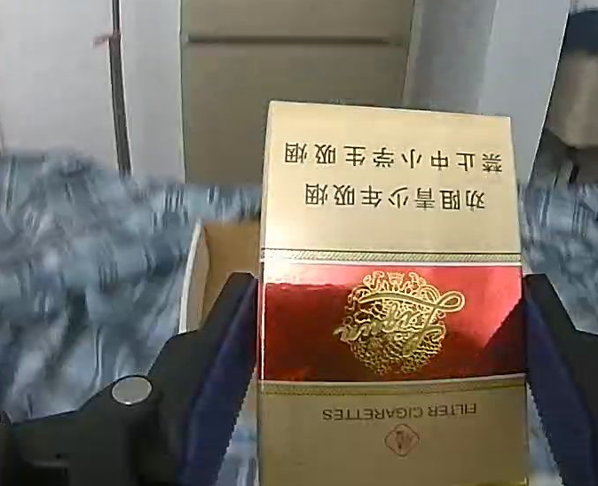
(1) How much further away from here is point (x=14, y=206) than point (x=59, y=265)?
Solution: 58 mm, approximately.
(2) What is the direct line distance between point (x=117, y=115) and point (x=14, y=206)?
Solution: My estimate is 995 mm.
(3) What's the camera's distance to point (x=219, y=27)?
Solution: It's roughly 1100 mm from the lens.
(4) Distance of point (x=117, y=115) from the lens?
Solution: That's 1351 mm.
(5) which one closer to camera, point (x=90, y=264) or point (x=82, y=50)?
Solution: Point (x=90, y=264), by the look of it.
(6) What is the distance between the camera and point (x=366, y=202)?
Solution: Its depth is about 115 mm.
